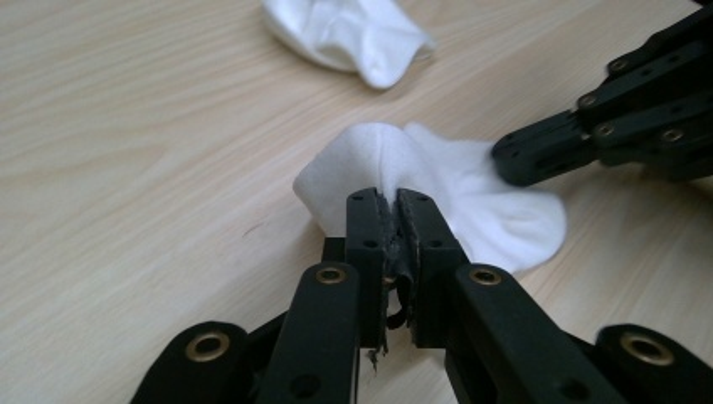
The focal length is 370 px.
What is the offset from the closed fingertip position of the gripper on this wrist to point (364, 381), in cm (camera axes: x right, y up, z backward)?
(-0.7, -5.7, -1.8)

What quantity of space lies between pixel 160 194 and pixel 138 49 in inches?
3.86

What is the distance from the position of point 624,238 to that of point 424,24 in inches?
7.40

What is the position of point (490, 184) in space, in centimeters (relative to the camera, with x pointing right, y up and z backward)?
(6.8, 0.9, -18.6)

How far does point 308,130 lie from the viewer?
0.190 m

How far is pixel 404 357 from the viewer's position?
0.455 ft

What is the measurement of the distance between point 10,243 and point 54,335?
1.67 inches

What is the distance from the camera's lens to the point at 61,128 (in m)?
0.165

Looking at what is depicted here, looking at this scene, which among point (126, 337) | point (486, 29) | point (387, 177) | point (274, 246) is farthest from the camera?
point (486, 29)

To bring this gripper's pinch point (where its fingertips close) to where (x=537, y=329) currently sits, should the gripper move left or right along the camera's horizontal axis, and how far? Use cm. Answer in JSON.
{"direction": "right", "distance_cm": 1.9}

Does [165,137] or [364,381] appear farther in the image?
[165,137]

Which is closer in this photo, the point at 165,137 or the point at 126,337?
the point at 126,337

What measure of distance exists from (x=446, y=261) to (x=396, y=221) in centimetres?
2.3

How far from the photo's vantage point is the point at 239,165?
0.171 meters

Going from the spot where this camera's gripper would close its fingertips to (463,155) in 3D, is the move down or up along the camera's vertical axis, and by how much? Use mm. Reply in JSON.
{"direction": "up", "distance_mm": 32}

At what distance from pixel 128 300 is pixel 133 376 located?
27mm

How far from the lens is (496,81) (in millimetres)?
241

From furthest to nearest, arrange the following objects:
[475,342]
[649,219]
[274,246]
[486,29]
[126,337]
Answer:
[486,29], [649,219], [274,246], [126,337], [475,342]

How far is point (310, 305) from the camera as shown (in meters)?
0.063

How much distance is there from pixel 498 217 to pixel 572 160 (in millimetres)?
42

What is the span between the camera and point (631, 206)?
202 millimetres

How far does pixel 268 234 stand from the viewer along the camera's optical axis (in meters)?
0.155

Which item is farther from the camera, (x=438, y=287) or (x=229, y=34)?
(x=229, y=34)

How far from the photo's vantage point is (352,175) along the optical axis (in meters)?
0.111

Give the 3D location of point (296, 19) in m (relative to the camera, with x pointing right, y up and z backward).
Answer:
(-0.035, 0.106, -0.211)

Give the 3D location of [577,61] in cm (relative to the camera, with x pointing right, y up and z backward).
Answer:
(16.6, 10.6, -27.3)

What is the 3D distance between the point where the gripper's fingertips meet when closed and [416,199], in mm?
20
